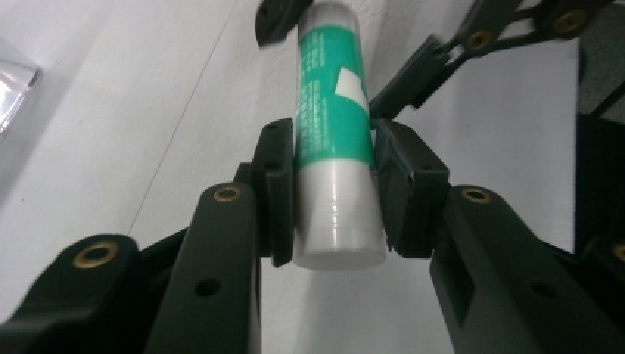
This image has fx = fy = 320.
- What's the distance from my viewpoint to the green-and-white glue stick at (335,139)?
- Approximately 3.3 inches
- From the viewpoint of this shot, is the spot at pixel (566,123) under 3 inches away? Write 1 for yes and 0 for no.
- 0
- Which is the more faraway one, the spot at pixel (292,297) or the spot at pixel (440,182)?
- The spot at pixel (292,297)
